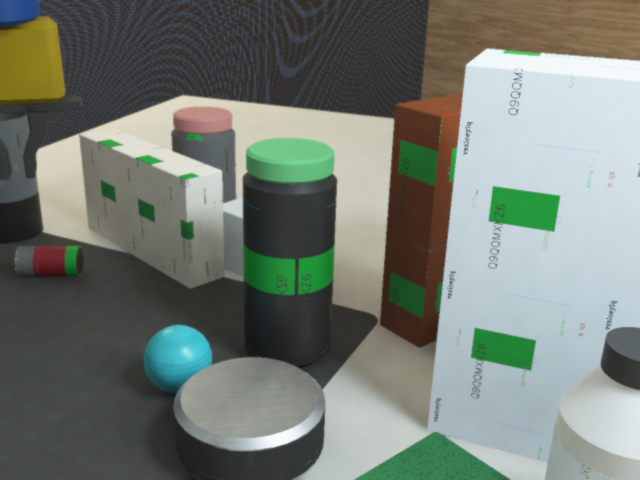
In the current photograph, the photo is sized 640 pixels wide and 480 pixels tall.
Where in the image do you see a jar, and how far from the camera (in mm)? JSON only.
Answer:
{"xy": [288, 249], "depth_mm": 455}

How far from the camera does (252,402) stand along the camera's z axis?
402 millimetres

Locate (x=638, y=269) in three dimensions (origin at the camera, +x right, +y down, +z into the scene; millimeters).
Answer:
(157, 15, 359)

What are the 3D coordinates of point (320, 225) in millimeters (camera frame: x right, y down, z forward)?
(0, -9, 457)

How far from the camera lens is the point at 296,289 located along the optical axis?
1.531ft

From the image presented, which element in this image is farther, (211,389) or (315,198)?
(315,198)

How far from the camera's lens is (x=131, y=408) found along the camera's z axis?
451 mm

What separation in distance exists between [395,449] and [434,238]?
0.147 m

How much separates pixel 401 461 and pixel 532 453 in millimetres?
95

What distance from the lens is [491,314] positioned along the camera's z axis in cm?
39.6

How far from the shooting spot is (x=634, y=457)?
0.962 feet

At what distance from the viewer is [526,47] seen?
3943 mm

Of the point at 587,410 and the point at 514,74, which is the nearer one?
the point at 587,410

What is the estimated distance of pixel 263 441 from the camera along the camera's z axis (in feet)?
1.227

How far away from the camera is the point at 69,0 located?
322.5cm

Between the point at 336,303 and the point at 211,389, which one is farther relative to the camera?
the point at 336,303

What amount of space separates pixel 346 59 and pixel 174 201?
12.454 feet

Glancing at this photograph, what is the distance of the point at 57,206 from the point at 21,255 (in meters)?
0.180

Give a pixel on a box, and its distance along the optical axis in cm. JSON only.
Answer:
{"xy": [155, 205], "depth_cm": 60.7}
